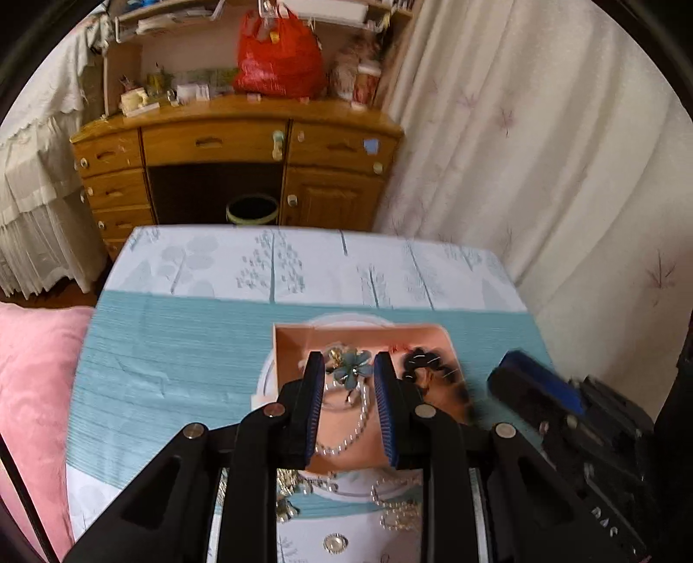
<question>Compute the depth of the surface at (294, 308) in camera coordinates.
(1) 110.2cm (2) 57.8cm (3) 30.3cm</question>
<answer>(3)</answer>
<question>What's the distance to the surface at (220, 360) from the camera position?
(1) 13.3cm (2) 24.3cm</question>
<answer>(2)</answer>
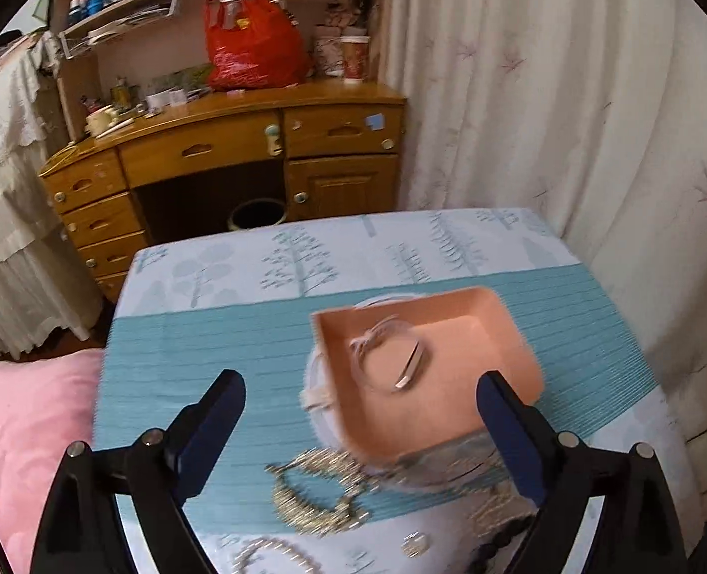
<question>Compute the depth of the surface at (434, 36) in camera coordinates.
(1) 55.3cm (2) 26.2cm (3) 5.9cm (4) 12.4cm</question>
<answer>(1)</answer>
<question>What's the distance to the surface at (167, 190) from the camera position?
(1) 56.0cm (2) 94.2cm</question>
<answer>(2)</answer>
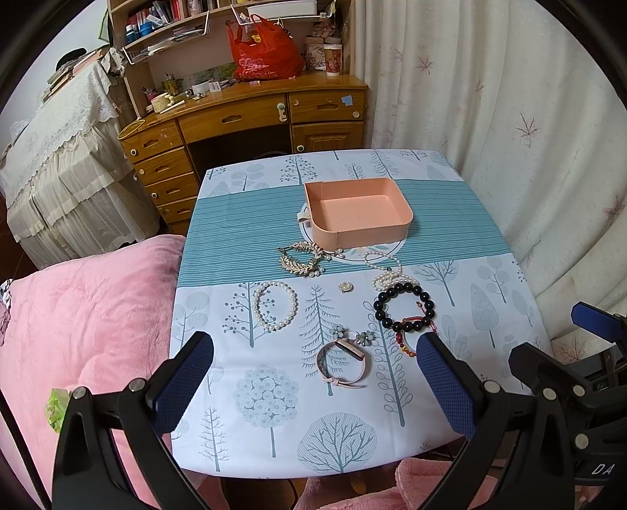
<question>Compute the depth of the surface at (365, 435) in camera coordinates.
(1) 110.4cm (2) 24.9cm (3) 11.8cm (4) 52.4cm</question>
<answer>(2)</answer>
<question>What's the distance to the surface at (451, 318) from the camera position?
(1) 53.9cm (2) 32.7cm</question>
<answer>(2)</answer>
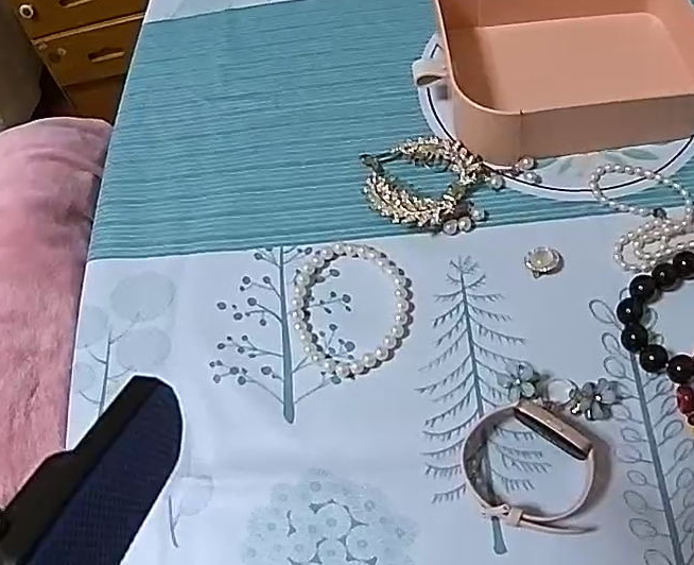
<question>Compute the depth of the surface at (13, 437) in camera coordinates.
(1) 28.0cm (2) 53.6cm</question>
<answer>(2)</answer>
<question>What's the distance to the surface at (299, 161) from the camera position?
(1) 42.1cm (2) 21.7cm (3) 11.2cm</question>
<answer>(1)</answer>
